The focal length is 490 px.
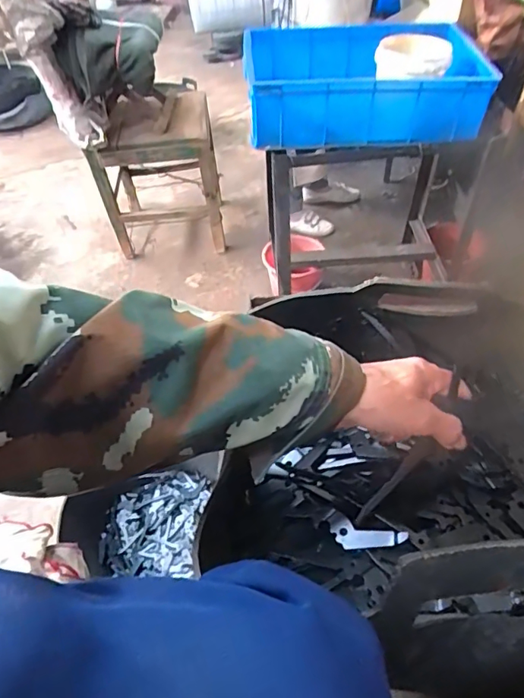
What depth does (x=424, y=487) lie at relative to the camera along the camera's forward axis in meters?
0.413

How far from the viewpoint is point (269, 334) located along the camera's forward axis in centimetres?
34.5

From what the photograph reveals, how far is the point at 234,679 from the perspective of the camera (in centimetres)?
19.7

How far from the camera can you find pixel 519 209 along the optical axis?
1.507 metres

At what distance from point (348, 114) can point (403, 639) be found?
1.020 m

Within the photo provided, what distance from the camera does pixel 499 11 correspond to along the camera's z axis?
4.070 feet

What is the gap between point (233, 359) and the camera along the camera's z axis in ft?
1.063

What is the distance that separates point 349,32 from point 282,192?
0.433m

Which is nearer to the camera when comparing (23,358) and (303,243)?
(23,358)

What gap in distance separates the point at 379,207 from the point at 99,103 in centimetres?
124.4

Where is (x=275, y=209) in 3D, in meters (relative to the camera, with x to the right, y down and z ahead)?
(0.035, -0.364, 1.286)

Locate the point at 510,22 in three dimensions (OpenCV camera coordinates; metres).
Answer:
(0.634, -0.833, 1.256)

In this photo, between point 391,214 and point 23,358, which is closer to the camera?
point 23,358

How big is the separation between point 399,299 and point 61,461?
1.127 ft

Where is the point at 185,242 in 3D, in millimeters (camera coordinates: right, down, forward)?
(-340, -476, 2196)

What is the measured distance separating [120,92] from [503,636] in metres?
1.765

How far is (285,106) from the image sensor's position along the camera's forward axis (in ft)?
3.405

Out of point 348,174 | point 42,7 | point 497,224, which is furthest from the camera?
point 348,174

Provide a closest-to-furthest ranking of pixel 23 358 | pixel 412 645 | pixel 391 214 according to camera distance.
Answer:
pixel 23 358, pixel 412 645, pixel 391 214

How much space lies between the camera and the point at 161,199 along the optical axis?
7.762 ft

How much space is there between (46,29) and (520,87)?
134.3 cm

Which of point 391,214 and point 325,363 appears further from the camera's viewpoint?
point 391,214

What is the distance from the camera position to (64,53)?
1.441 metres
